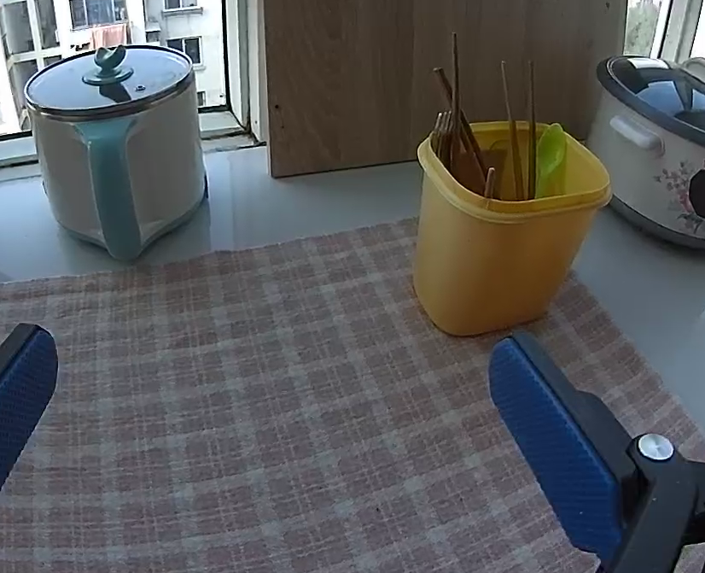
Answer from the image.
Camera-wise, the spot at (159, 131) or the spot at (392, 272), which is closer?

the spot at (159, 131)

Which sits closer to the camera, the spot at (79, 27) or the spot at (573, 140), in this frame?

the spot at (573, 140)

I'd like to know which is nearer the camera: the spot at (250, 16) or the spot at (453, 381).

the spot at (453, 381)

Is the spot at (498, 154) out past 1 meter from the camera? (Y/N)

N

I need the actual distance from the spot at (573, 140) to the spot at (498, 154), not the on-screen one.

approximately 0.068 meters

